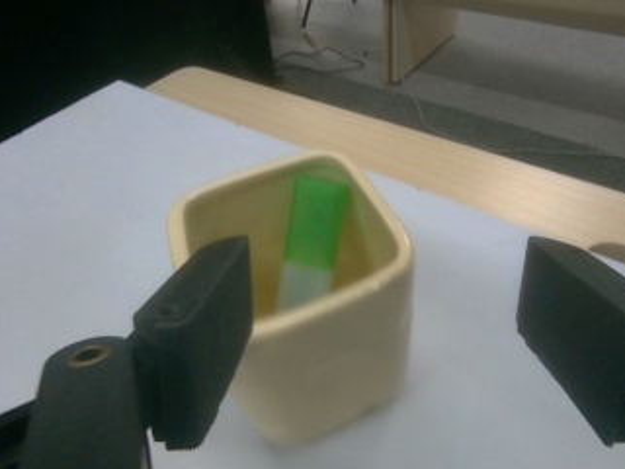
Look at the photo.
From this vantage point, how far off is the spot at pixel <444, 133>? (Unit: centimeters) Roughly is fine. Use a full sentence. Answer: The spot at pixel <444, 133> has a depth from the camera of 156 cm.
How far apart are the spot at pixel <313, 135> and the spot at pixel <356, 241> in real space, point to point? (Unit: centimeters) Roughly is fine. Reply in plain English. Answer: Straight-line distance, the spot at pixel <313, 135> to the spot at pixel <356, 241>: 27 cm.
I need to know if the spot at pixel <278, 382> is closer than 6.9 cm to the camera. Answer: No
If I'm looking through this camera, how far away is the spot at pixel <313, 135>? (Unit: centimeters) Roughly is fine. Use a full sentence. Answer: The spot at pixel <313, 135> has a depth from the camera of 44 cm.
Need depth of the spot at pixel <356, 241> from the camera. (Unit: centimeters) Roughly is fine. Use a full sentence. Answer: Seen from the camera, the spot at pixel <356, 241> lies at a depth of 20 cm.
